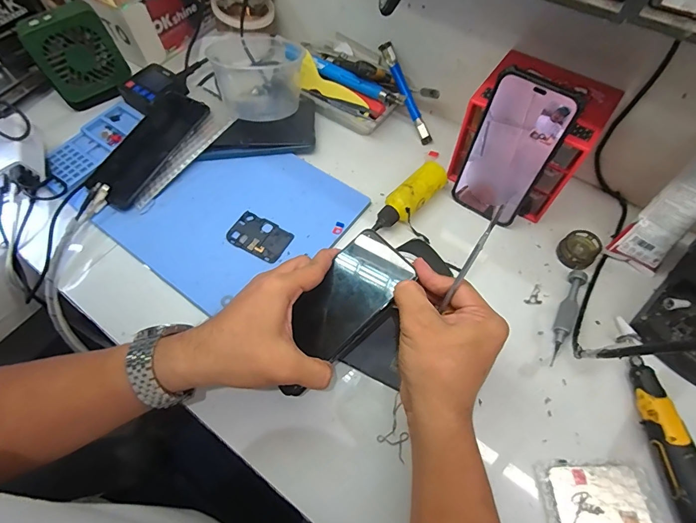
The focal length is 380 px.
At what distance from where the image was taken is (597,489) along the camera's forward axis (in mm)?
320

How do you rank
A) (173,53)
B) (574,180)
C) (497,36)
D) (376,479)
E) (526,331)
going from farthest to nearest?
(173,53) > (574,180) > (497,36) > (526,331) > (376,479)

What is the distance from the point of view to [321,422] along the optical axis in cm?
35.3

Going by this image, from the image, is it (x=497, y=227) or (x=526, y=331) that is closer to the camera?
(x=526, y=331)

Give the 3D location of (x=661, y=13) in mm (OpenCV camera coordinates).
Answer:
(198, -156, 243)

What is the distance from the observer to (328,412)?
0.357 m

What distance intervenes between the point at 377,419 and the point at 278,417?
91mm

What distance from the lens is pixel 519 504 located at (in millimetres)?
320

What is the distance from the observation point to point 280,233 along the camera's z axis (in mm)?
442

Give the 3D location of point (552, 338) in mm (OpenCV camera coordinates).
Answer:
(205, 77, 387)

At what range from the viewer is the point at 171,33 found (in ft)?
1.918

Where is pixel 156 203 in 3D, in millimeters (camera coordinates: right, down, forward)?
(-230, -69, 461)

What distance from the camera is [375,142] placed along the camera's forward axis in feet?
1.735

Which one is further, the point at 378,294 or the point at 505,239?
the point at 505,239

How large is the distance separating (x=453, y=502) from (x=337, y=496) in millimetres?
112

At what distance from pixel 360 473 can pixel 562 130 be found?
1.155ft

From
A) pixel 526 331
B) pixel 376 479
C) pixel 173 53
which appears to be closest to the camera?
pixel 376 479

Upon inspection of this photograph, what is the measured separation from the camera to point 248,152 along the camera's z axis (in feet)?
1.628

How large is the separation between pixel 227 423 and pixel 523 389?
281 mm

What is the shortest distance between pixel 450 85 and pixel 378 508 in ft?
1.605

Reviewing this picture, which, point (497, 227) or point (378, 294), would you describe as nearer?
point (378, 294)

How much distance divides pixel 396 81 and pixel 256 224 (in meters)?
0.264

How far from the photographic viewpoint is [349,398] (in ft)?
1.191
